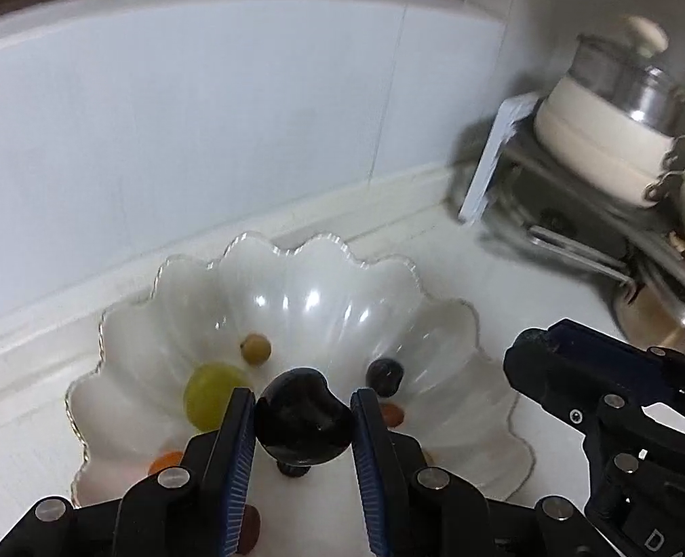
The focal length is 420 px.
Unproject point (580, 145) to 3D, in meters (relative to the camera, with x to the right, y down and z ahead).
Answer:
(0.240, -0.133, 0.354)

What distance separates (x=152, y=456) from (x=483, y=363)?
0.234 metres

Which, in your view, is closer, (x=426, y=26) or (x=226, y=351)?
(x=226, y=351)

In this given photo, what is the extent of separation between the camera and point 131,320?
0.824 ft

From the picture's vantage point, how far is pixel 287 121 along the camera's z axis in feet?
1.007

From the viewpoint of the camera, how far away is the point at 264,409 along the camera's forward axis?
0.111 m

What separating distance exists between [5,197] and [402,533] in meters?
0.263

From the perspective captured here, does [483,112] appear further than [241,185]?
Yes

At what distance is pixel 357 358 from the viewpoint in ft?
1.056

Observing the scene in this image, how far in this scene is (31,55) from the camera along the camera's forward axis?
0.151 metres

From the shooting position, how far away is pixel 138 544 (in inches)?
2.09

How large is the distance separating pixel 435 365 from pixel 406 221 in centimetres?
22.6

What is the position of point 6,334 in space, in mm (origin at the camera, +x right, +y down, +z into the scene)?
(-246, 40, 232)

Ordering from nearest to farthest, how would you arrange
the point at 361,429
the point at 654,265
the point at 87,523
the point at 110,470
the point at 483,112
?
the point at 87,523 → the point at 361,429 → the point at 110,470 → the point at 654,265 → the point at 483,112

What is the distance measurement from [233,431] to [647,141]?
43.0 cm

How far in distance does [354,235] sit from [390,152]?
0.313 feet

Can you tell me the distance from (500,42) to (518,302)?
302 mm

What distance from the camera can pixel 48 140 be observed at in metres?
0.189

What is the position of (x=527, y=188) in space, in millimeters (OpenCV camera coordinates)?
(264, -128, 542)

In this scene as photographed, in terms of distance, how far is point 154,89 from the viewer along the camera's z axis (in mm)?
219

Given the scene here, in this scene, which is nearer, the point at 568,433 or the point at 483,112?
the point at 568,433

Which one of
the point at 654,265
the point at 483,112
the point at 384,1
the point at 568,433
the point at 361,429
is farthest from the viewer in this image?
the point at 483,112

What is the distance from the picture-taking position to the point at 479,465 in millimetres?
242
